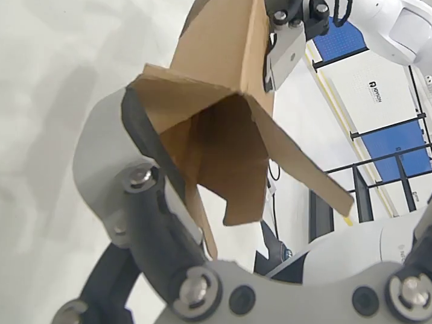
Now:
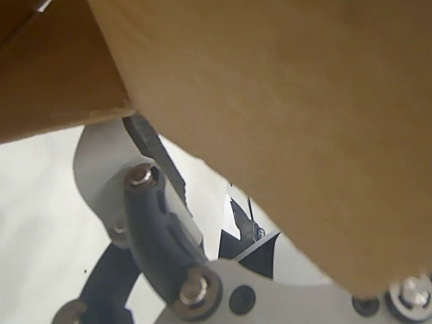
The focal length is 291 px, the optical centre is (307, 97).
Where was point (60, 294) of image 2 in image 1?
hidden
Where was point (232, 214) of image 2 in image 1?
[262, 235]
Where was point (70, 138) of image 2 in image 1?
hidden
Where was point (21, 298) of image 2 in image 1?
hidden
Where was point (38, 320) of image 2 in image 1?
hidden
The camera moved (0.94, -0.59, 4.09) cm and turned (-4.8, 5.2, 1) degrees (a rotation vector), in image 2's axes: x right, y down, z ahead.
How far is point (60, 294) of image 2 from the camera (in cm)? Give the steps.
In image 1: hidden, so can't triangulate
Depth by eye ~ 19.9 cm
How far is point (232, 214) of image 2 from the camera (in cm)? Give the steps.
In image 1: (262, 235)
Lens distortion: small
Corrected for the turn = (262, 235) rotated by (4.8, -5.2, -1) degrees = (239, 209)
Disparity in x = 239 - 232 = 7 px, too small to triangulate
Depth by eye ~ 88.0 cm
